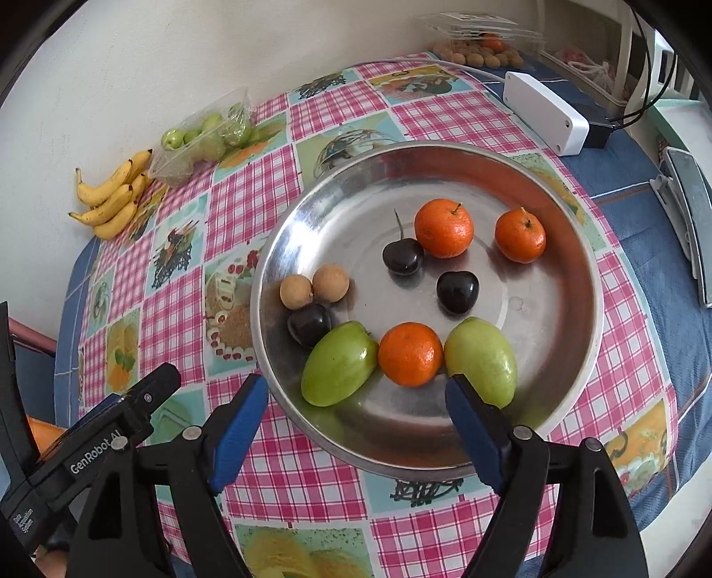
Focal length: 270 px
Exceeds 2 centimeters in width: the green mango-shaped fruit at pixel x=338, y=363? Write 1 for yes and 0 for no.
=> 1
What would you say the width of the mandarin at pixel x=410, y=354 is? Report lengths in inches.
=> I'd say 1.5 inches.
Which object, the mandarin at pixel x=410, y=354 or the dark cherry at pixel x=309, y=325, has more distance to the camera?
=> That would be the dark cherry.
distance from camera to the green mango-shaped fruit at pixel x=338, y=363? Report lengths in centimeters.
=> I'd estimate 15.2 centimeters.
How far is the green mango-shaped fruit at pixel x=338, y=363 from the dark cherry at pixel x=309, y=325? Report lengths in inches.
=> Around 1.5 inches, point to point.
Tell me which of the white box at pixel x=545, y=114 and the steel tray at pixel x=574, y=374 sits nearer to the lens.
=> Closer: the steel tray
